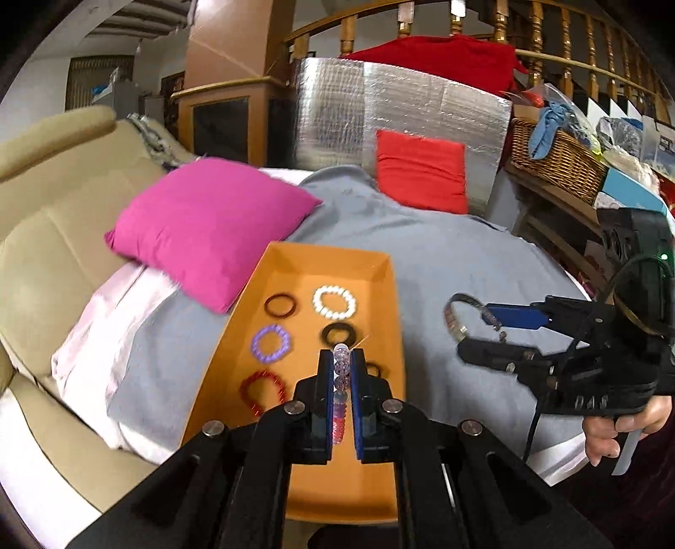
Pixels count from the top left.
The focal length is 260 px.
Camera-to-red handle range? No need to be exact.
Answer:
I don't see the red handle anywhere in the frame.
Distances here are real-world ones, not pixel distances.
How far is the point at <422, 367> to the point at <380, 202>? No need to be exact.
Answer:
58 centimetres
For the point at <424, 288> and the pink pillow @ <207, 223>, how much farther from the camera is the first? No need to be exact.
Answer:
8 centimetres
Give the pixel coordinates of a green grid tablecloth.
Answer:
This photo doesn't show any green grid tablecloth.
Guess how far the orange tray @ <382, 338> is from the lens. No need to be exact.
Answer:
34 centimetres
